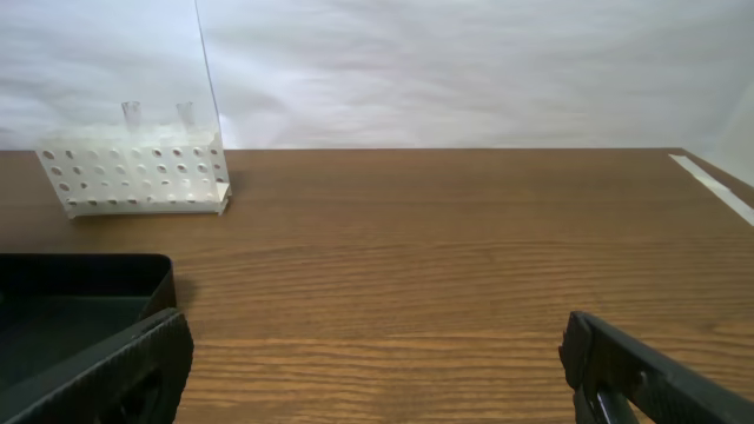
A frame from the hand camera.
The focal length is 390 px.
Left or right: where is the rack located at column 136, row 179 relative to the jaws? Reply in plain English.
Left, as far as I can tell.
Estimate the left/right move needed to align the gripper with the tray located at column 83, row 273. (in millimetres) Reply in plain English.
262 mm left, more or less.
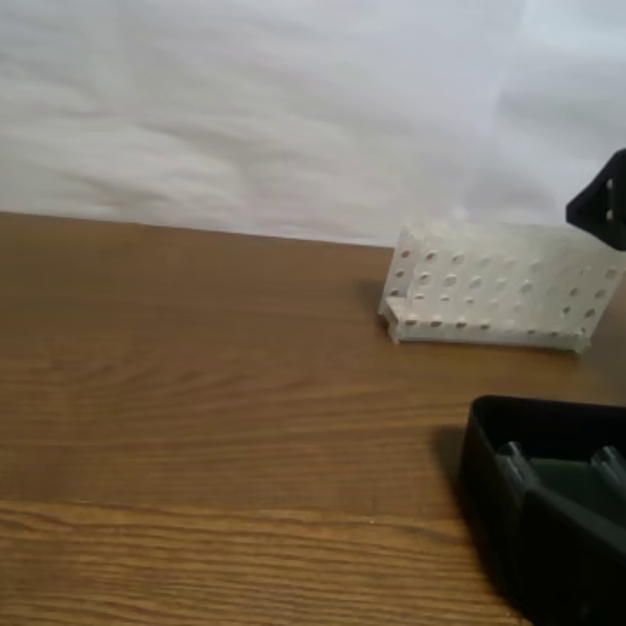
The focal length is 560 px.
Left or right: where is the rack located at column 503, row 286 relative to the jaws? Reply in plain English.
Right, as far as I can tell.
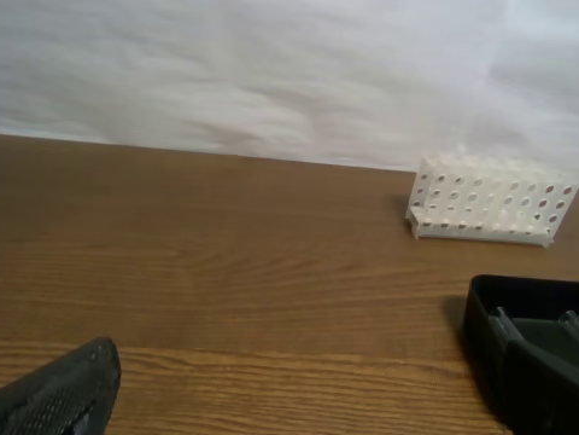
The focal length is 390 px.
Left or right: where is the rack located at column 490, row 202 relative to the jaws? Reply in plain English.
Right, as far as I can tell.
